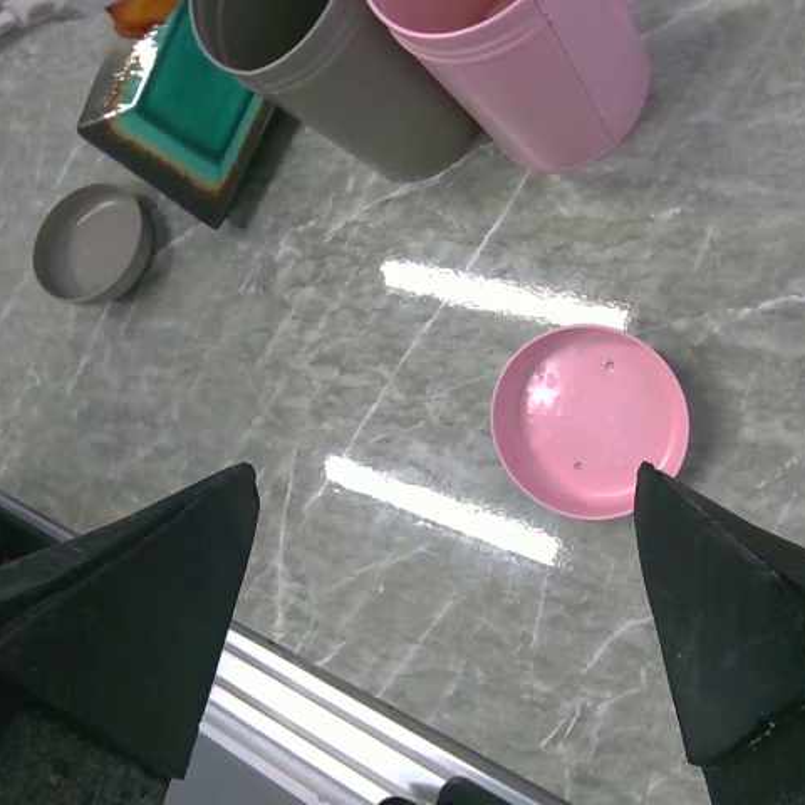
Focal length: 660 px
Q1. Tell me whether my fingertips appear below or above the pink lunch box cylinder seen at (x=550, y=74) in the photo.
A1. below

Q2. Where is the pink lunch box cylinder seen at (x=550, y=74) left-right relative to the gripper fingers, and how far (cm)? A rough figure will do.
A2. 4 centimetres to the right

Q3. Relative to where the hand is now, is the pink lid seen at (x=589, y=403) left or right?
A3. right

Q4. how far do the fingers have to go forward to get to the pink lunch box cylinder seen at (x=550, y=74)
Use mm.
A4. roughly 238 millimetres

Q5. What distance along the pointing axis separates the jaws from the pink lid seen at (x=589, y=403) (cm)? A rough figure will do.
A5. roughly 17 centimetres

